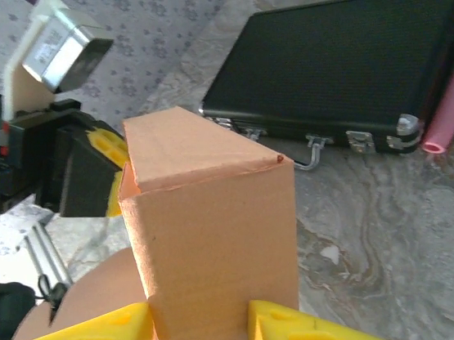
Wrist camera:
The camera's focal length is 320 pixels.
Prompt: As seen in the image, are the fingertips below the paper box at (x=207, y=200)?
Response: yes

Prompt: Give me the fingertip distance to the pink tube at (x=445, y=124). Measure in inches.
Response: 14.4 inches

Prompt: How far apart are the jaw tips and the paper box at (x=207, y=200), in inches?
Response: 1.5 inches

